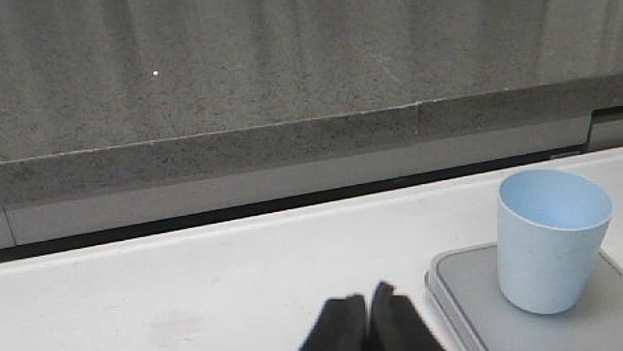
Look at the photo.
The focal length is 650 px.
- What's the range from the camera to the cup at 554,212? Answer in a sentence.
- In this image, the depth of the cup at 554,212 is roughly 46.7 cm.
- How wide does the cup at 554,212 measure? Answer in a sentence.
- In reality, the cup at 554,212 is 6.6 cm wide.
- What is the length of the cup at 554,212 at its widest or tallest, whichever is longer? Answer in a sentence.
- In the real world, the longest dimension of the cup at 554,212 is about 10.0 cm.
